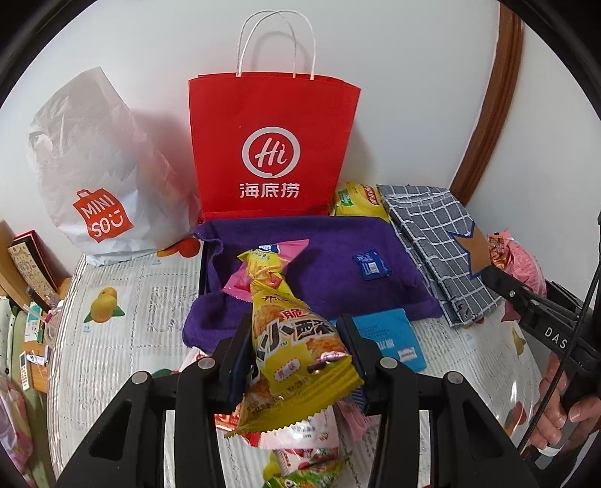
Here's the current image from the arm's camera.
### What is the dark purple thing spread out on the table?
It is a piece of purple cloth, possibly a towel.

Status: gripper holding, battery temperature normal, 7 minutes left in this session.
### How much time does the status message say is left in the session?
7 minutes

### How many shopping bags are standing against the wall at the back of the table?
Two

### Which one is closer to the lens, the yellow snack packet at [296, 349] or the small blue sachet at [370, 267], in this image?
The yellow snack packet

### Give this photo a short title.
Gripper holding a snack packet

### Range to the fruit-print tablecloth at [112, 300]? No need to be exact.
11 inches

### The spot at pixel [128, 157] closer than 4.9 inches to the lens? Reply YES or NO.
NO

